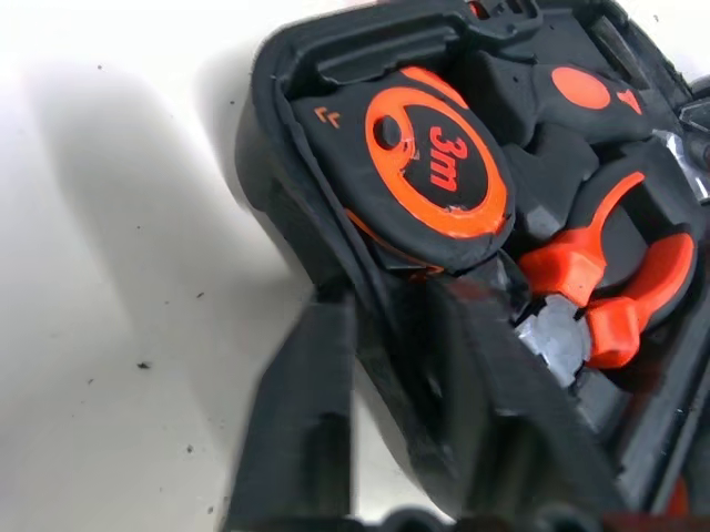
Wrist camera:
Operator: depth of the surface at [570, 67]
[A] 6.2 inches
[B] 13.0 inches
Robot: A
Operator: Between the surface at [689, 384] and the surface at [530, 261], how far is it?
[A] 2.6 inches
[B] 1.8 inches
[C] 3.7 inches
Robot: A
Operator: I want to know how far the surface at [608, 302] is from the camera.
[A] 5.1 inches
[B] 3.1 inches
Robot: A
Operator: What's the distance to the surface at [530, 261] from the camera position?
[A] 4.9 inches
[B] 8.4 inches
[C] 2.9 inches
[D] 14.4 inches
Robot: A
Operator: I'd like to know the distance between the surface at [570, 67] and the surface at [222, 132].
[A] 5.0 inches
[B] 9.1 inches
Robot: A
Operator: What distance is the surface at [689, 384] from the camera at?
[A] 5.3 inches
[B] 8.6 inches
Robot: A
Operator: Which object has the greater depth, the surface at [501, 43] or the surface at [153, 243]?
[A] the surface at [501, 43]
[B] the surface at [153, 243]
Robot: A
